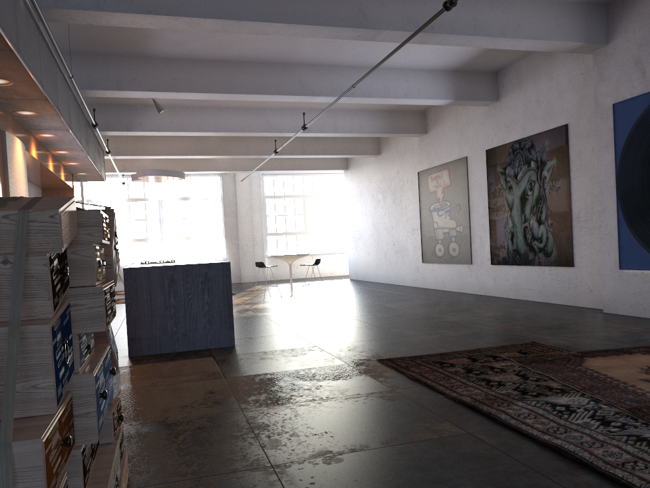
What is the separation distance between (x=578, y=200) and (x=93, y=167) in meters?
8.19

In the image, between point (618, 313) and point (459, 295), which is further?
point (459, 295)

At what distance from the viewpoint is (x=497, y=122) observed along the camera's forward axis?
34.1 ft

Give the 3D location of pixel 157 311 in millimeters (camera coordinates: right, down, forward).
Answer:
(-1830, 743, 6491)

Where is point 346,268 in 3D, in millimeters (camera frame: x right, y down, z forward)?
(813, 909, 21669)

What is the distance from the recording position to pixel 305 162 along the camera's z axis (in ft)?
60.1

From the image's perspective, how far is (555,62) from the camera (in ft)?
29.0

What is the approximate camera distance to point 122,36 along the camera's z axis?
7.91 metres

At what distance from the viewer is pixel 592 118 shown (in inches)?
320

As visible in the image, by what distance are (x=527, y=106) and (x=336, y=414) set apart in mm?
7427

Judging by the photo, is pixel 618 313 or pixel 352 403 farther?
pixel 618 313

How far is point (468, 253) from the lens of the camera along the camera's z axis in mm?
11567

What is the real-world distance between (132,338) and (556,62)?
711cm

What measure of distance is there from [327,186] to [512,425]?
61.4 ft

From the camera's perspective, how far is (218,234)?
66.2 feet

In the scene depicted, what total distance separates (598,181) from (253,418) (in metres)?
6.04

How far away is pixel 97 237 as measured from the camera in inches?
81.8

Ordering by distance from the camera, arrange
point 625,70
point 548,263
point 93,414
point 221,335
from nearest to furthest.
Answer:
point 93,414, point 221,335, point 625,70, point 548,263

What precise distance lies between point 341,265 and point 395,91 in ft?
40.3

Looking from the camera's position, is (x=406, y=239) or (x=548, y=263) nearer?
(x=548, y=263)

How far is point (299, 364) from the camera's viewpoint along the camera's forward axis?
5.42m

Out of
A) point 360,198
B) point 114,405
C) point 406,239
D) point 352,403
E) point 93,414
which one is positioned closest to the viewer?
point 93,414

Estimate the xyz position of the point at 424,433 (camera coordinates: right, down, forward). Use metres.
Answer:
(0.56, 1.06, 3.25)
